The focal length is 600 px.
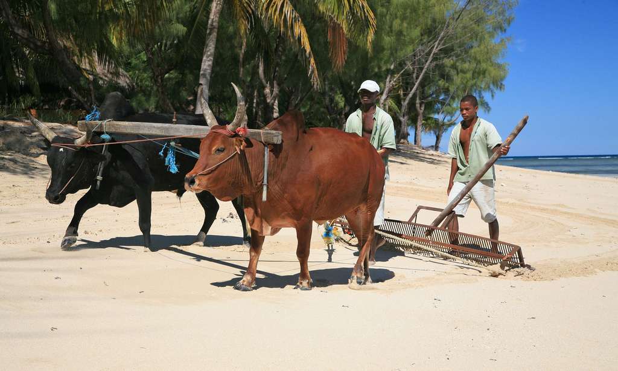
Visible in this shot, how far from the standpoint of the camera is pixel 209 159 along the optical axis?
5379 millimetres

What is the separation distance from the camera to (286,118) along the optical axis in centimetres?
581

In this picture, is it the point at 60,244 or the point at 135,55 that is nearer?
the point at 60,244

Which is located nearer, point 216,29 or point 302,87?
point 216,29

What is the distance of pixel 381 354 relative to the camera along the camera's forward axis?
4027mm

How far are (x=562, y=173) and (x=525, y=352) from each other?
1043 inches

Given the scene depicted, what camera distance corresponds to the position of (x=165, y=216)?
34.8 feet

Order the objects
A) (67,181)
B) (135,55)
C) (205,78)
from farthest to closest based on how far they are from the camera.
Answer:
1. (135,55)
2. (205,78)
3. (67,181)

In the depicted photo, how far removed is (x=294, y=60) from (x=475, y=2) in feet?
49.0

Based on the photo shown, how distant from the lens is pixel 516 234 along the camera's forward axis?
398 inches

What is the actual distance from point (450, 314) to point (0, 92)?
1957 centimetres

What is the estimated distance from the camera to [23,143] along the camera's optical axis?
48.4ft

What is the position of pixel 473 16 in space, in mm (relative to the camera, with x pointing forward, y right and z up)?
(34062, 9330, 9569)

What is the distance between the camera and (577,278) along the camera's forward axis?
21.7ft

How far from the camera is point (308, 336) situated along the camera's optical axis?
14.3 feet

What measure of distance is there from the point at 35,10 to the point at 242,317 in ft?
49.1

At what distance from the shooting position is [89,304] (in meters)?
4.87

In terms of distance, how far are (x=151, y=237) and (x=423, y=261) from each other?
389 cm

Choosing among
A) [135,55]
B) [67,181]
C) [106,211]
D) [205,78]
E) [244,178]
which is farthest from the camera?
[135,55]

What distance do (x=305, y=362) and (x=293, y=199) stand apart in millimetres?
2075

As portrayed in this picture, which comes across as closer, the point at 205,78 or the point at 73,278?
the point at 73,278

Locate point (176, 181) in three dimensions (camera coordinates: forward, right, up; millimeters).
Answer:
(8062, -1779, 53)

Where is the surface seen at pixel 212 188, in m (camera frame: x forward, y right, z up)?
(5.41, -0.87, -0.03)
